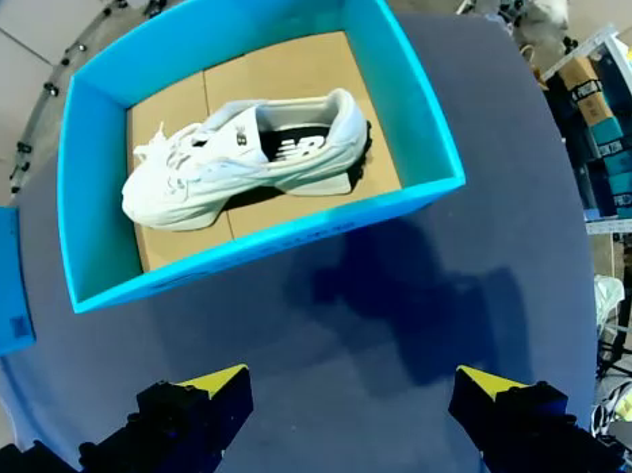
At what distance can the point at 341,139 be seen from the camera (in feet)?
0.745

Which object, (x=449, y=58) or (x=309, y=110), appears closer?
(x=309, y=110)

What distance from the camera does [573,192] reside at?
31.9 cm

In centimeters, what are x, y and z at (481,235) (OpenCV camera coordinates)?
(21.0, -0.5, 32.3)

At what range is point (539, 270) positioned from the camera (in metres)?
0.314

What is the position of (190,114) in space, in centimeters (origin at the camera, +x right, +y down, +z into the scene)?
(-18.0, -17.4, 34.7)

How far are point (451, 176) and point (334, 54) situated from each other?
10.49 inches

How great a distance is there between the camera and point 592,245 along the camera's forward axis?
1.029m

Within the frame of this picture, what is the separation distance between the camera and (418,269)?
1.064 ft

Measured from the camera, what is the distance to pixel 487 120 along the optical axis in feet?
1.092

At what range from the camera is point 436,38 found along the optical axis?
346 millimetres

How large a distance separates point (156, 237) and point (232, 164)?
0.194 meters

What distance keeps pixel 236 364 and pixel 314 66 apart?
40.5cm

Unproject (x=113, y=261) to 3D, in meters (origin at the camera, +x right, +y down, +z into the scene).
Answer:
(-0.249, 0.022, 0.282)

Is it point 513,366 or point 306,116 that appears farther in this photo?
point 513,366

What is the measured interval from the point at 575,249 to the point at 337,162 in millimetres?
400

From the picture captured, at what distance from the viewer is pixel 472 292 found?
0.319 metres

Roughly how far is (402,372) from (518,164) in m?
0.337

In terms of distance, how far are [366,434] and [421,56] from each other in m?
0.551

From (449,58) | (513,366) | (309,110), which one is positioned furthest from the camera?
(449,58)

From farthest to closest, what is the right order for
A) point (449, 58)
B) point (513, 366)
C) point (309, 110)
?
point (449, 58) → point (513, 366) → point (309, 110)

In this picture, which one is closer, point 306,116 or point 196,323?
point 306,116

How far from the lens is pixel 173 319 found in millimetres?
336
